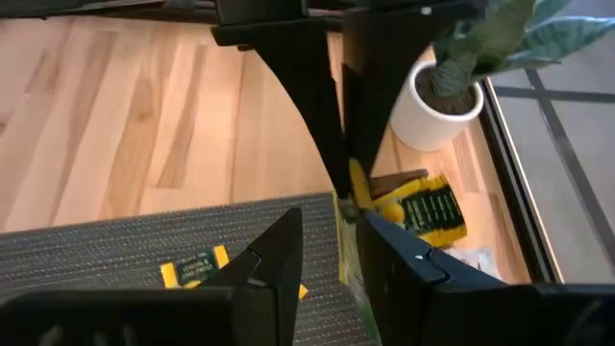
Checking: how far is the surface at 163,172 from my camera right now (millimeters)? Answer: 370 mm, roughly.
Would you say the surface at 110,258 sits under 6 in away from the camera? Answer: No.
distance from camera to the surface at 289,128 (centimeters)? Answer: The depth is 41.7 cm.
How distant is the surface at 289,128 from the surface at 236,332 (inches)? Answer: About 15.3 in apart.
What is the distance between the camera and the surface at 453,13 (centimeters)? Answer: About 8.0 cm.
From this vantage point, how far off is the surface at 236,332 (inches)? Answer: Somewhere near 1.4 in.
